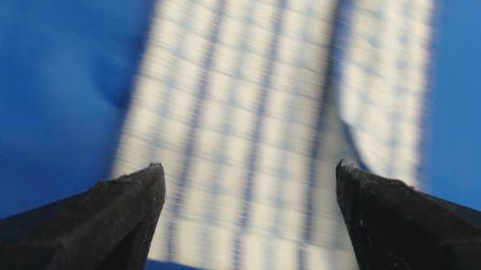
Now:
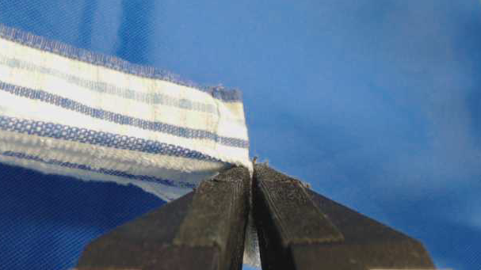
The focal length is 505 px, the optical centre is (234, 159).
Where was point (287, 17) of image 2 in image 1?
out of view
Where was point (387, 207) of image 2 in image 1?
out of view
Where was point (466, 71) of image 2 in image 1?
out of view
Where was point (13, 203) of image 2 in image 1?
out of view
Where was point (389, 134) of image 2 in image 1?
out of view
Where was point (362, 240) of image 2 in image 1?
on the gripper
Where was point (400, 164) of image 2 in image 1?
out of view
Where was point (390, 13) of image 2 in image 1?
out of view
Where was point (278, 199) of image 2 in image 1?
on the gripper
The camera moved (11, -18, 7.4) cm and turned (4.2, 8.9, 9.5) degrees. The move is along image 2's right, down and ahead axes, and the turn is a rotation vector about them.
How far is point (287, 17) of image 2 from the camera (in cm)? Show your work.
Match in image 1: out of view, so can't triangulate
Depth ≈ 29.5 cm
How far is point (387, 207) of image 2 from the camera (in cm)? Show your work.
Match in image 1: out of view, so can't triangulate
Depth ≈ 28.3 cm
